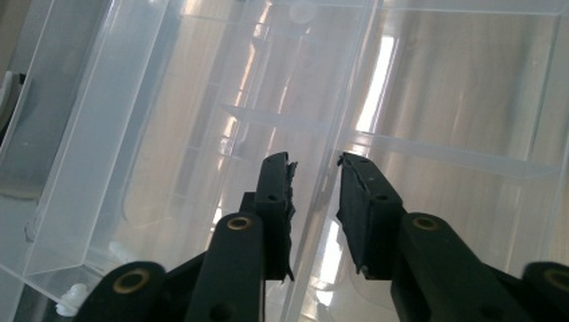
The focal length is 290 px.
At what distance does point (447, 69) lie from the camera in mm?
182

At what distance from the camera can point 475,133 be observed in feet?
0.57

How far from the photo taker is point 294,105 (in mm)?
211

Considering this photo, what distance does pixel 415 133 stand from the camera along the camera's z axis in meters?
0.18

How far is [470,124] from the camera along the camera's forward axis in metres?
0.17

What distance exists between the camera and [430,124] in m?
0.18
